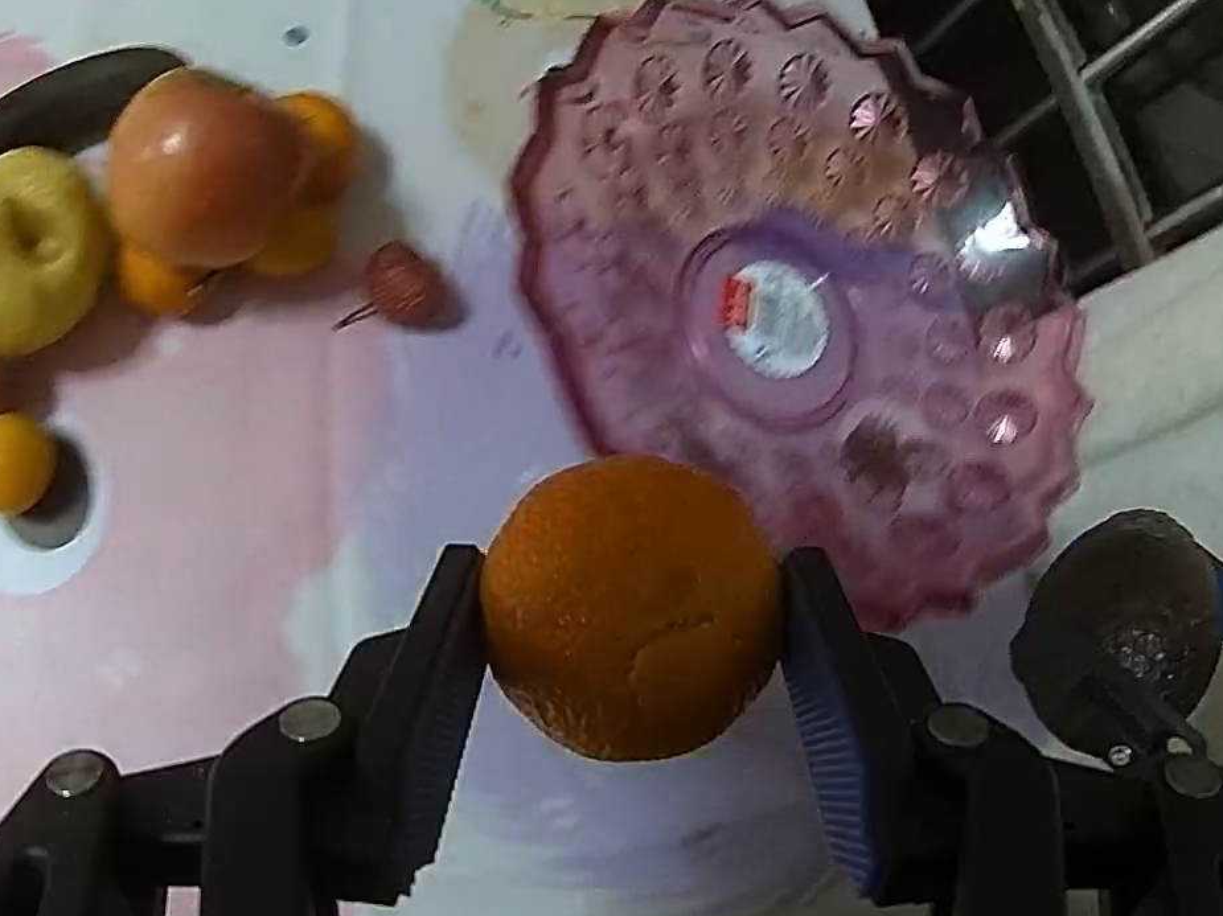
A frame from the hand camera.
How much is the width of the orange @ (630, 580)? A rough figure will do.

approximately 0.04 m

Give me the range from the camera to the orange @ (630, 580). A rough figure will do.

approximately 0.10 m

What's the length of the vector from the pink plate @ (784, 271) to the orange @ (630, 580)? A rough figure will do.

approximately 0.30 m

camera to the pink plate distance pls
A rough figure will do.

approximately 0.38 m

